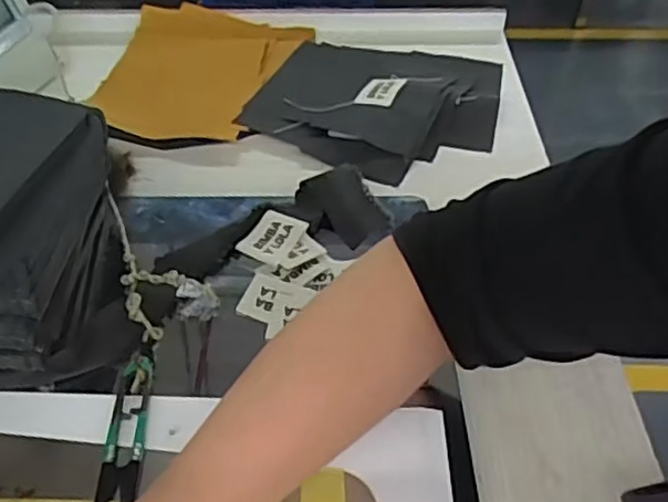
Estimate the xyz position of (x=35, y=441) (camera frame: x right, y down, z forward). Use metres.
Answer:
(-0.174, 0.111, 0.412)

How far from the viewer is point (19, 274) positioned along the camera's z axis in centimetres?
38.3

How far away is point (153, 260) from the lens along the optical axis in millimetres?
522

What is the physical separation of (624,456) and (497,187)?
199 mm

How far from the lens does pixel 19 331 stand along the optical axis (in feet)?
1.31

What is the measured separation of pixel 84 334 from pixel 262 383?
16.5 cm

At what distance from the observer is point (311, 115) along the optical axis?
0.65 meters

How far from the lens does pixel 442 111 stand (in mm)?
657

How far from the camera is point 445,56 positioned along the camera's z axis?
0.75m

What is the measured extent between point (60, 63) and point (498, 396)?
0.52 metres

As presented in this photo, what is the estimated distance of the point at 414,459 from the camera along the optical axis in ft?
1.36

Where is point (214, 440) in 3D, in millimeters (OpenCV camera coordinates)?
(-59, 93, 350)

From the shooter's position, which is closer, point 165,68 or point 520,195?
point 520,195

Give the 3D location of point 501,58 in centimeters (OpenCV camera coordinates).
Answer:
(17.7, -20.5, 76.8)

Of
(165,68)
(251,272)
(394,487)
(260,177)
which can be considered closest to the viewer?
(394,487)

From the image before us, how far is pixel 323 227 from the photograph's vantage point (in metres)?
0.53

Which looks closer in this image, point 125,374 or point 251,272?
point 125,374

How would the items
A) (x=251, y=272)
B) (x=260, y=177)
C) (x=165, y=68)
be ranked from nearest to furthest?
1. (x=251, y=272)
2. (x=260, y=177)
3. (x=165, y=68)

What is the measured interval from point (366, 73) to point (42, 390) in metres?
0.43

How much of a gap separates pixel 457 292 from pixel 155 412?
0.674ft

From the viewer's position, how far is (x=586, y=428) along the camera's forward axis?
0.45 meters

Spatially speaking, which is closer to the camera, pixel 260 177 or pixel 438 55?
pixel 260 177

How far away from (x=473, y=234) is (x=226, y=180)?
30.4cm
